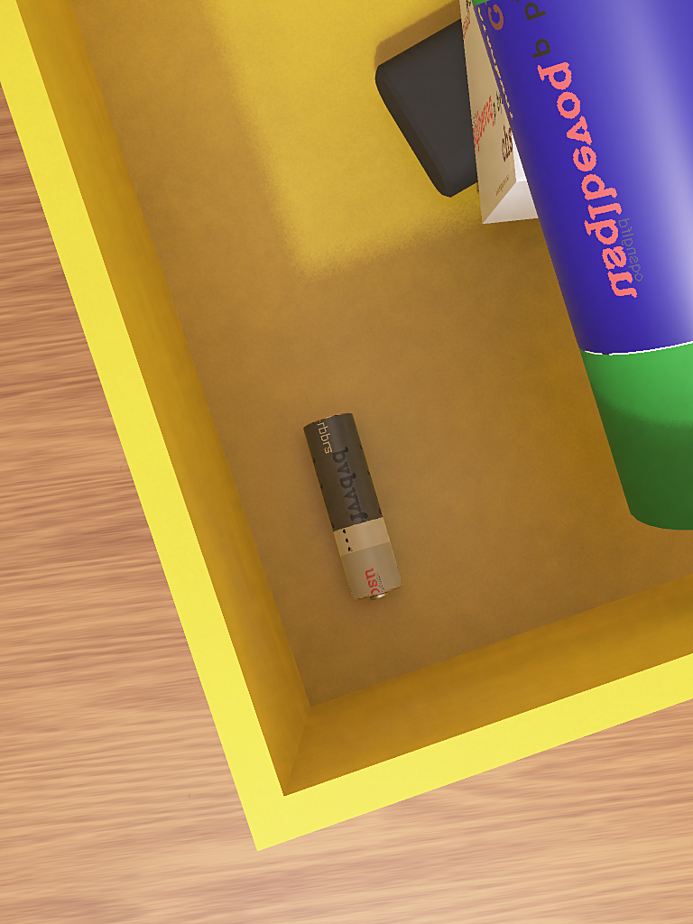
**Question:** Depth check: which is nearer the camera, the battery at column 353, row 506 or point column 255, row 623?
**Answer:** Going with point column 255, row 623.

**Question:** Can you tell how far point column 25, row 669 is from the camera (mm)?
**Answer:** About 406 millimeters from the camera.

**Question:** At what distance from the camera does point column 502, row 144 appear (mm)?
**Answer:** That's 341 millimeters.

**Question:** How far is point column 502, row 144 located from point column 420, row 772 (mm)?
**Answer:** ~166 millimeters

**Question:** Depth reading at point column 420, row 772 (mm)?
**Answer:** Looks like 235 millimeters.

**Question:** In this picture, how far from the camera is point column 228, row 371 (mm)?
**Answer:** Roughly 409 millimeters.

